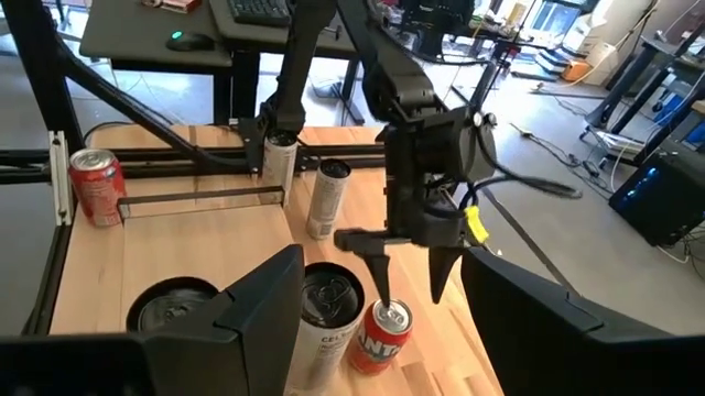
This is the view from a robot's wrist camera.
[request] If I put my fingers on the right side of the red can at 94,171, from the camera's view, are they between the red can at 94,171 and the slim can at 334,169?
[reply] yes
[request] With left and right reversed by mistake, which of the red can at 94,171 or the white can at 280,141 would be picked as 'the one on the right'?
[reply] the red can
